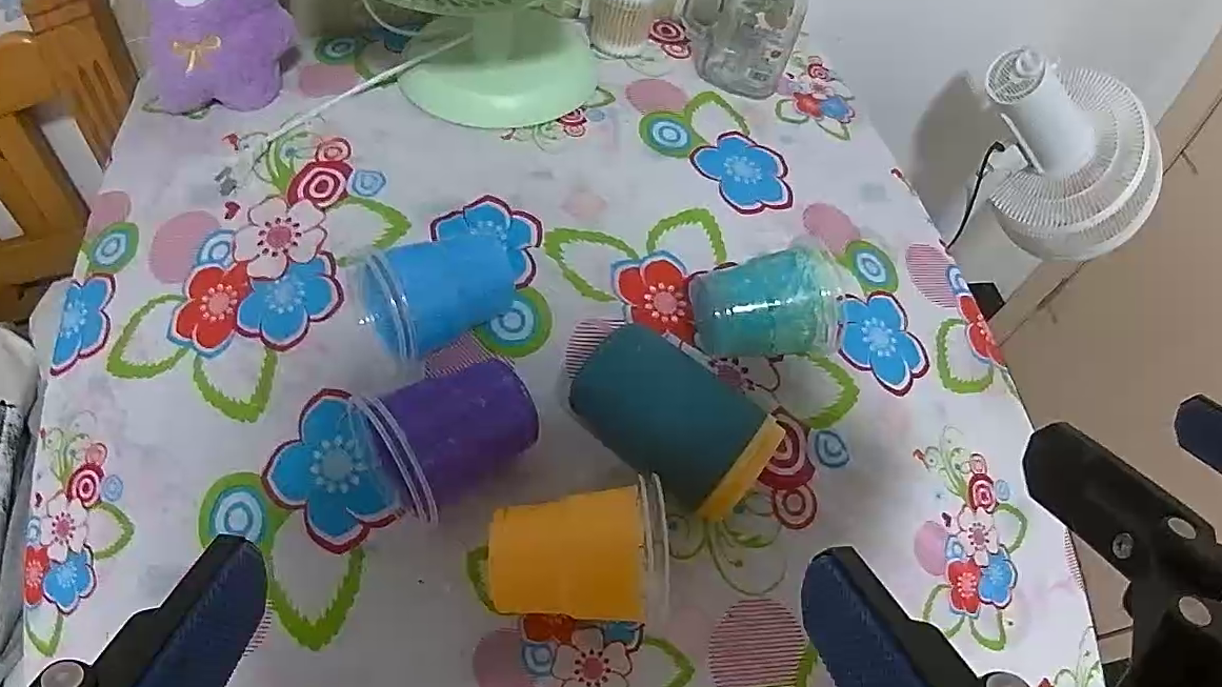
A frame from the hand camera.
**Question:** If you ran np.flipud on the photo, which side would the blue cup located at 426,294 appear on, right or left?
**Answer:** left

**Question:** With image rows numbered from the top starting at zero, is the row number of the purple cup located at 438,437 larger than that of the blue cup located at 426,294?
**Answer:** yes

